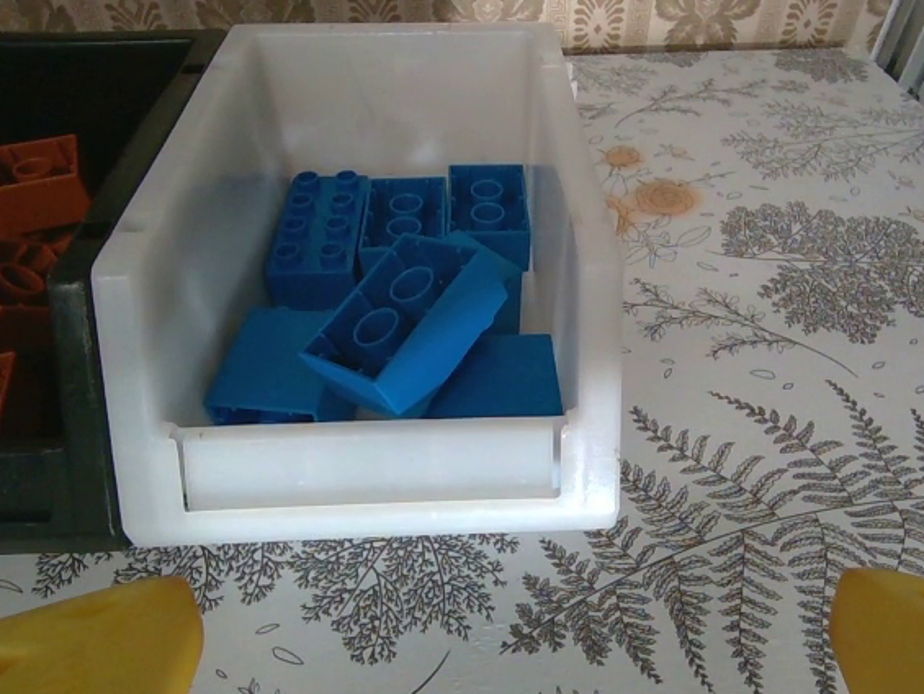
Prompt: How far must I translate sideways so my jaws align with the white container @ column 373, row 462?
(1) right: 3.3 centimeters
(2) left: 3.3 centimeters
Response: 2

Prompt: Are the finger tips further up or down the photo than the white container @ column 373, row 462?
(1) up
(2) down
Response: 2

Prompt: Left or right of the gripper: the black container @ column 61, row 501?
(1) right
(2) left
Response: 2

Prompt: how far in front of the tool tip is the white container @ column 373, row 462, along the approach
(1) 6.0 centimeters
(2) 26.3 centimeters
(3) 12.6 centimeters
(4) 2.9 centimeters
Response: 1

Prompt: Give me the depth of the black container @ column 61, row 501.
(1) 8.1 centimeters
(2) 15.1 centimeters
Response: 2

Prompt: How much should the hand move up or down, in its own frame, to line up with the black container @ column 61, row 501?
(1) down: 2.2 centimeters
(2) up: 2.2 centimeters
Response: 1

